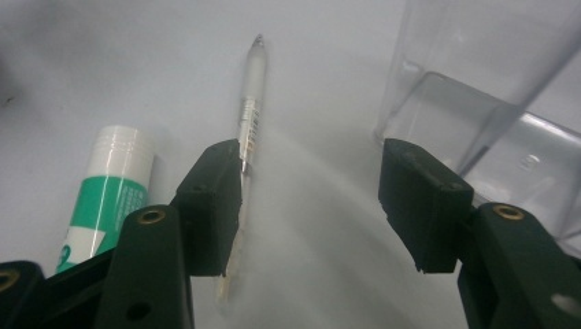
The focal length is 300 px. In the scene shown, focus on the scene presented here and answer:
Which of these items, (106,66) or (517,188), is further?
(106,66)

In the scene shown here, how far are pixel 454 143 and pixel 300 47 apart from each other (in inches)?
4.10

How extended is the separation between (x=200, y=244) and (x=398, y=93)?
0.13m

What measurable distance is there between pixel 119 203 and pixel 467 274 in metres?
0.12

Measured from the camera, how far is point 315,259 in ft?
0.39

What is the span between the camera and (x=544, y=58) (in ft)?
0.54

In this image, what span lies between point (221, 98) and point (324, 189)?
0.08 metres

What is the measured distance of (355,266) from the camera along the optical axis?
4.63 inches

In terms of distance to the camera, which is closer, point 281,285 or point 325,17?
point 281,285

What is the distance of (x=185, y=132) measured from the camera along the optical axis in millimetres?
158

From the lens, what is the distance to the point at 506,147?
0.449 ft

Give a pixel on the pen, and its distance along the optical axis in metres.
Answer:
(250,103), 0.159 metres

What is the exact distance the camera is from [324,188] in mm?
135

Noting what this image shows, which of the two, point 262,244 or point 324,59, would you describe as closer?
point 262,244

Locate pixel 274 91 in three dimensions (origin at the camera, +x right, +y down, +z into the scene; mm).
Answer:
(-9, -41, 168)

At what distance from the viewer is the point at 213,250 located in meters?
0.07

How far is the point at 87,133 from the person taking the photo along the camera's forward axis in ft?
0.54

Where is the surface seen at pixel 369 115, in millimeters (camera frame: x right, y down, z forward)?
(41, -25, 154)

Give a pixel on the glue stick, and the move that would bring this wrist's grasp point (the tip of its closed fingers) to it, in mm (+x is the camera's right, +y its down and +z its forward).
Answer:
(113, 185), offset (-80, 2, 7)
